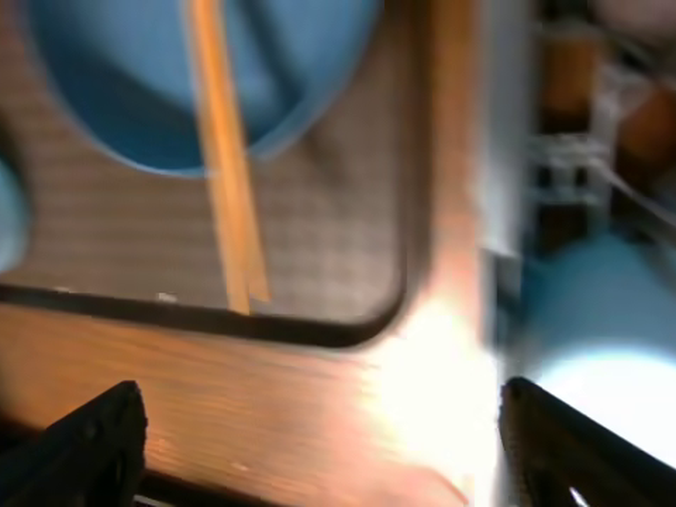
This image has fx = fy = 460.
Prompt: Which side would I find the small light-blue bowl at pixel 109,42 on relative to my fingers, left or right?
Response: left

Prompt: How much further along its pointing direction must the tool tip go to reach the level of the small light-blue bowl at pixel 109,42? (in cm)
Response: approximately 21.9 centimetres

